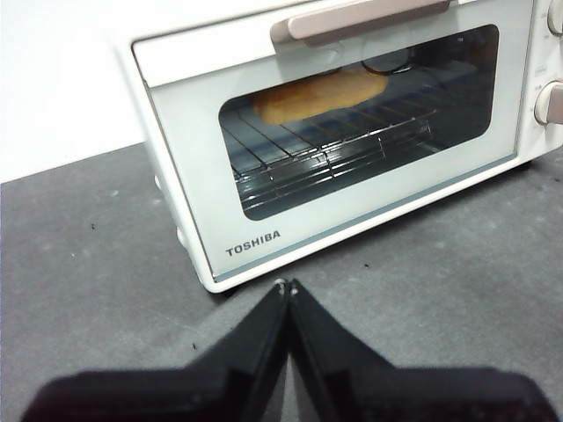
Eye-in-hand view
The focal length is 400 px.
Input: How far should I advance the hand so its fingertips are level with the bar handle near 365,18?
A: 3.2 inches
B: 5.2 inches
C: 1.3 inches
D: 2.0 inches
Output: B: 5.2 inches
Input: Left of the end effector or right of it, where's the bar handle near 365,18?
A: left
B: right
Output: B: right
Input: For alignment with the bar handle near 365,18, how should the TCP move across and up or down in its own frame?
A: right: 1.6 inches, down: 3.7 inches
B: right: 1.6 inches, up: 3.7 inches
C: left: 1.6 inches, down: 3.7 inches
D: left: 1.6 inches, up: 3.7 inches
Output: B: right: 1.6 inches, up: 3.7 inches
